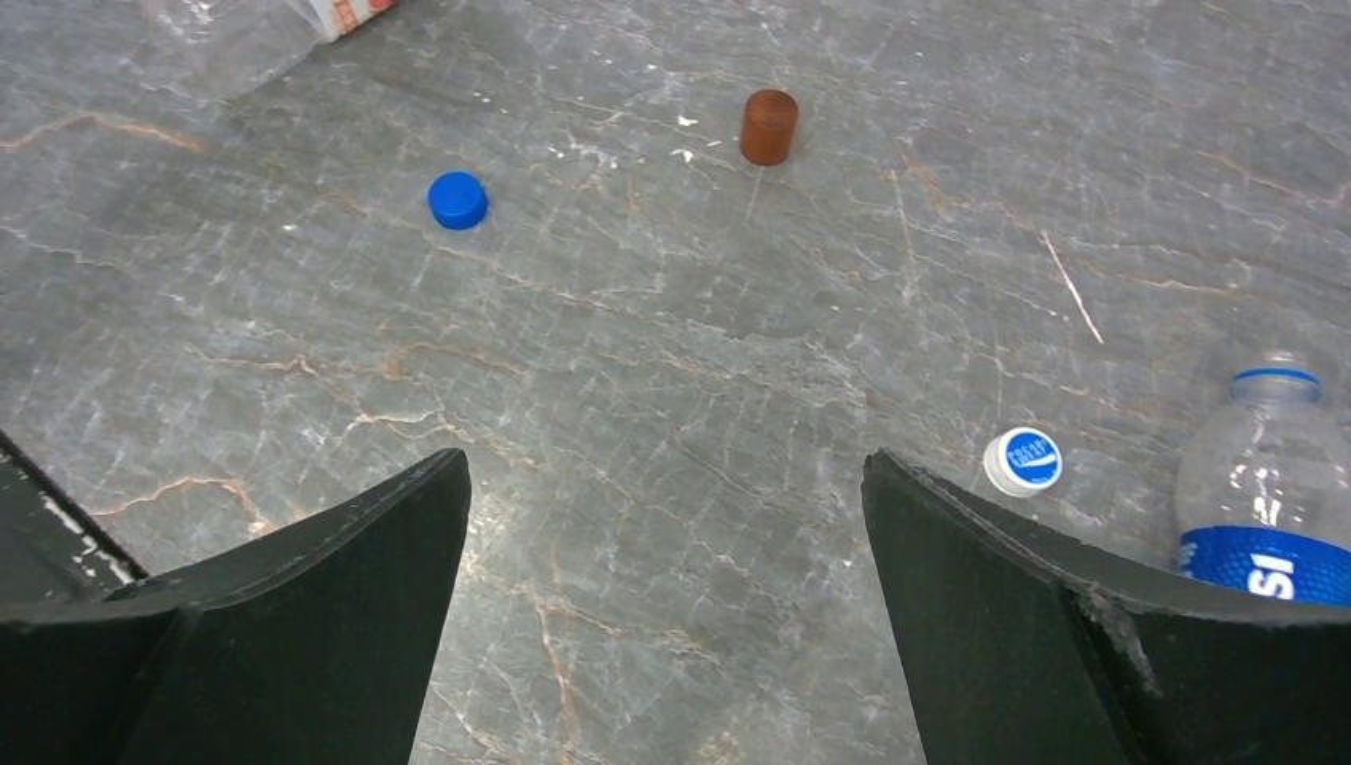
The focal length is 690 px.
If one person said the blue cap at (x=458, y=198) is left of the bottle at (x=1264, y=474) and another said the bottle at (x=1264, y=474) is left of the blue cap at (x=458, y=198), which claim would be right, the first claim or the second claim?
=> The first claim
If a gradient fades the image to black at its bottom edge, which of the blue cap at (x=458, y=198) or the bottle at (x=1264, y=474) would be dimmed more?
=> The bottle
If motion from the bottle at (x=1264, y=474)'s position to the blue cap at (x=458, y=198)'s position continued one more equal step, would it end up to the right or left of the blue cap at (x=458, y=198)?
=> Left
